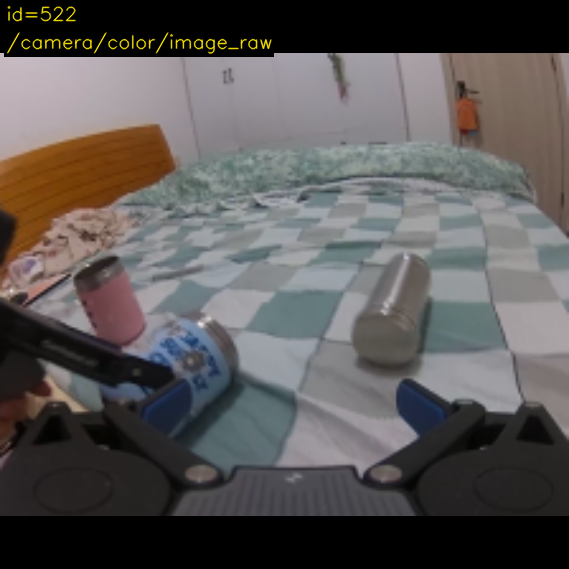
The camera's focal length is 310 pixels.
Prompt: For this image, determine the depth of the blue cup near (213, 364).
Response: roughly 25.4cm

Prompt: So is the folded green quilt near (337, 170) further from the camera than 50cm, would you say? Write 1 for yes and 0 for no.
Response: 1

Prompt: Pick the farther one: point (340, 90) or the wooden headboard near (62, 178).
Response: point (340, 90)

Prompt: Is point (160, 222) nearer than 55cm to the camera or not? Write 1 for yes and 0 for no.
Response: 0

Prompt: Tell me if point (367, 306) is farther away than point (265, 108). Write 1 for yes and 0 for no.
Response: 0

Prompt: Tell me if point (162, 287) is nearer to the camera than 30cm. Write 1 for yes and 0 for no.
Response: 0

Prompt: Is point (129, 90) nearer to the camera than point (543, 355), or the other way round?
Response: point (543, 355)

